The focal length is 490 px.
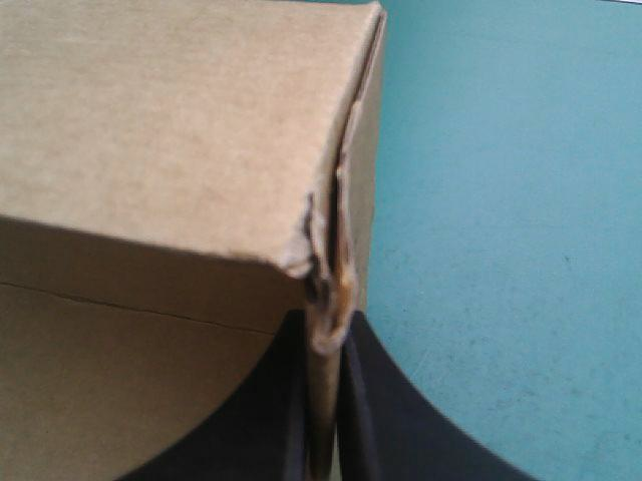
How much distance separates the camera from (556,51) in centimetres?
34.2

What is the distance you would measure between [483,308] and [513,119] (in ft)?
0.42

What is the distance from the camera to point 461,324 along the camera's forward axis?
0.26 meters

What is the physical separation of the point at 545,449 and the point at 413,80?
0.24 m

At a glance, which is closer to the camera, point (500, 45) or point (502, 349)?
point (502, 349)

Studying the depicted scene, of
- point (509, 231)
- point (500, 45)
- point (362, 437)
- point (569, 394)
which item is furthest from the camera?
point (500, 45)

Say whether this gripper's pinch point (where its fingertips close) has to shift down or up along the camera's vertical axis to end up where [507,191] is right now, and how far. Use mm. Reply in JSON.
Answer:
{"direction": "up", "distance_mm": 47}

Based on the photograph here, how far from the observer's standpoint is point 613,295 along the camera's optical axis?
25.7 cm

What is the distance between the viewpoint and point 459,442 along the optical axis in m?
0.07

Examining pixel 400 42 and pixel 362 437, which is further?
pixel 400 42

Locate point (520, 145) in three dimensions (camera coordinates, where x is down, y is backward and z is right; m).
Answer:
(-0.044, -0.309, 0.124)

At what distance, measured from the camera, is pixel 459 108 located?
32.9 centimetres

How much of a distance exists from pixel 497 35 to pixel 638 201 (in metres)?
0.15

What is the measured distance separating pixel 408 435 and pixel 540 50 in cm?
34.0

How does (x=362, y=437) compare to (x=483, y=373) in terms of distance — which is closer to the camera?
(x=362, y=437)

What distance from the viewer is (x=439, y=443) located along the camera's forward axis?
6.9cm

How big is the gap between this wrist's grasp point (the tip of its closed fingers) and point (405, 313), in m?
0.15

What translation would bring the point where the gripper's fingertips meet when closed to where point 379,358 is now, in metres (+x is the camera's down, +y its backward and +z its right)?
(-0.005, 0.027, 0.010)

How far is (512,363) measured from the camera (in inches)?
9.78

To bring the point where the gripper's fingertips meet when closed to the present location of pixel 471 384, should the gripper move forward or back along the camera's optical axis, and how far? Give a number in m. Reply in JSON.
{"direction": "forward", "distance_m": 0.124}

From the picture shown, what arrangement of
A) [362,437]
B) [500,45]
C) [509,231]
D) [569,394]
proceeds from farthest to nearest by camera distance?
[500,45] > [509,231] > [569,394] > [362,437]

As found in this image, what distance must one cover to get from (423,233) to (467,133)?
7.8cm

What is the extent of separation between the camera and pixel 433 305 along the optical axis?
268 millimetres

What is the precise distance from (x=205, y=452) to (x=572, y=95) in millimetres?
330

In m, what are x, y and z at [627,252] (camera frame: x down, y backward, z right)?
(0.019, -0.267, 0.164)

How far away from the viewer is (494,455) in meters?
0.07

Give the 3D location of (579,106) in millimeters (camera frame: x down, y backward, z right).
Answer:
(-70, -317, 164)
